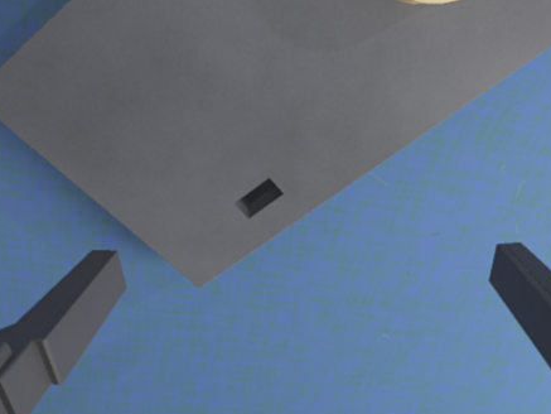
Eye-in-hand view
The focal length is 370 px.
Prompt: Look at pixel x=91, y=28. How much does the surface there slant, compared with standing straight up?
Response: 90°

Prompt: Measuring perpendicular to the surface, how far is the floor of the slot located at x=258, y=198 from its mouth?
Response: 13mm

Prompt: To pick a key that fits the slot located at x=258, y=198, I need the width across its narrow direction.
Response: 9mm

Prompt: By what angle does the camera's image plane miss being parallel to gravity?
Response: 61°

